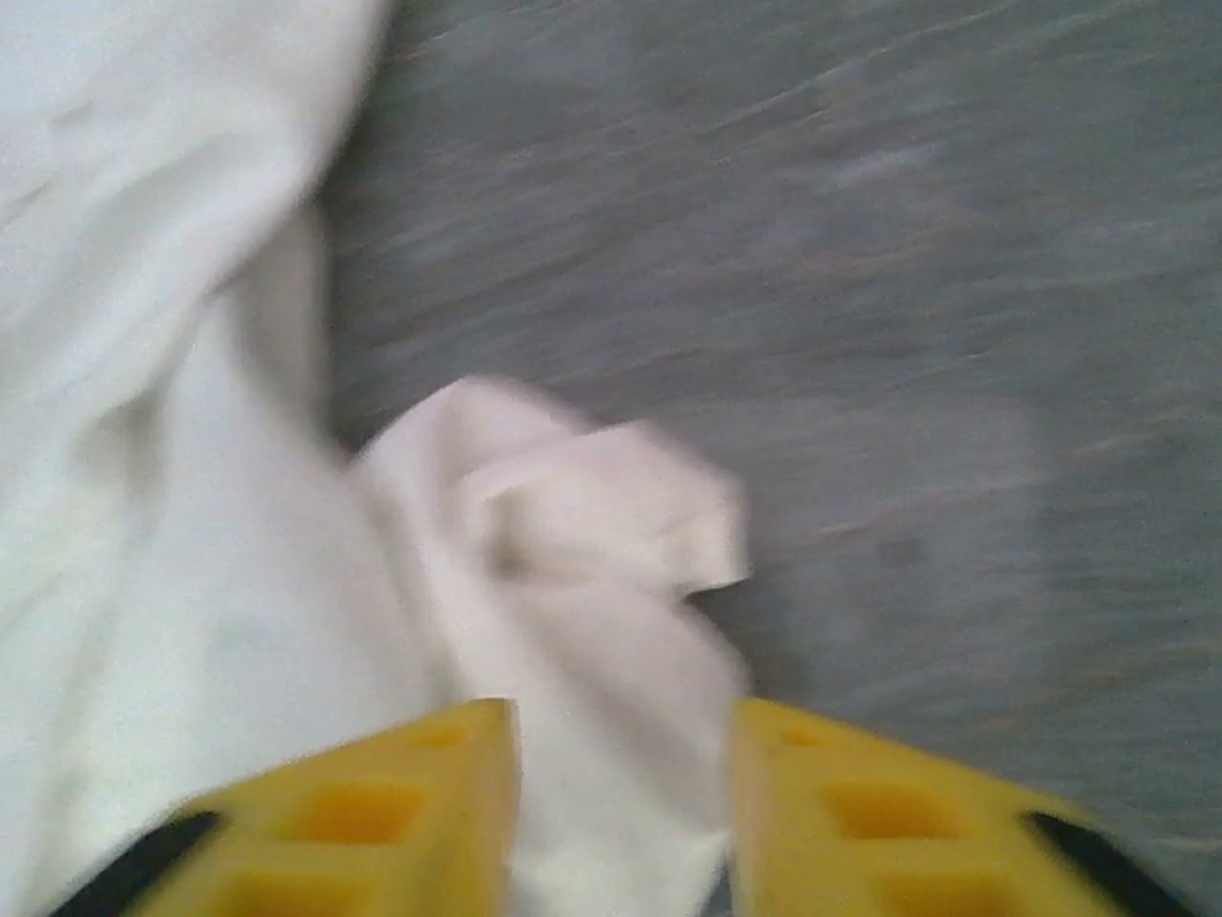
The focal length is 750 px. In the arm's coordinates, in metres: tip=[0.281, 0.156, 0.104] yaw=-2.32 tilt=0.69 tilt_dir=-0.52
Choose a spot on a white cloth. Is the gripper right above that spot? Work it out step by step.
White cloth: pixel (231, 602)
Going straight down, the gripper lands at: (679, 685)
Offset right in the picture ≈ -0.089 m
Offset up in the picture ≈ 0.017 m
Picture right, in the arm's axes = (cos(yaw), sin(yaw)) = (cos(-2.32), sin(-2.32)) = (-0.681, -0.732)
Picture up, in the arm's axes = (-sin(yaw), cos(yaw)) = (0.732, -0.681)
Move = offset right × picture right + offset up × picture up = -0.089 × (-0.681, -0.732) + 0.017 × (0.732, -0.681) = (0.073, 0.054) m
Target = tip + move = (0.281, 0.156) + (0.073, 0.054) = (0.354, 0.210) m
Length of the move = √(0.073² + 0.054²) = 0.091 m
Lined up (within 0.02 m)? 0.091 ≥ 0.02, so no
